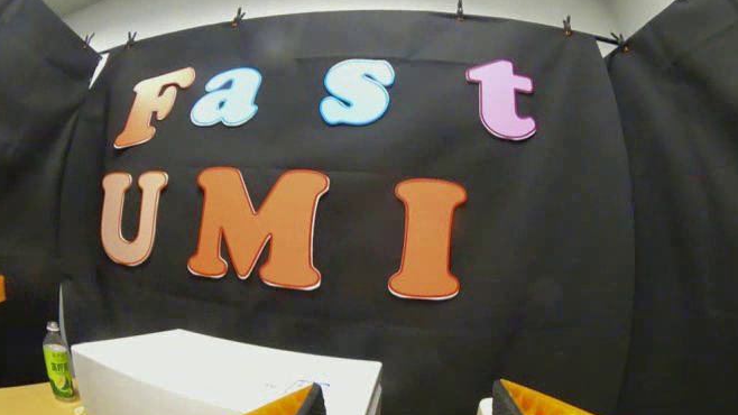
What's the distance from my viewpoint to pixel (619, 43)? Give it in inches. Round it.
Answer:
Roughly 35 inches
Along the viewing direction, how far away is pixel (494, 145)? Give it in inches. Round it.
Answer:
Roughly 32 inches
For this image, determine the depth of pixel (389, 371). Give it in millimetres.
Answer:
Roughly 696 millimetres
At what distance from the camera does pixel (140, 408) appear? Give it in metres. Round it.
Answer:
Roughly 0.31 metres
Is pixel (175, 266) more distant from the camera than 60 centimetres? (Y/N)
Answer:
Y
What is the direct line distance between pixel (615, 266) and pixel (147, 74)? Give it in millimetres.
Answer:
Roughly 1528 millimetres
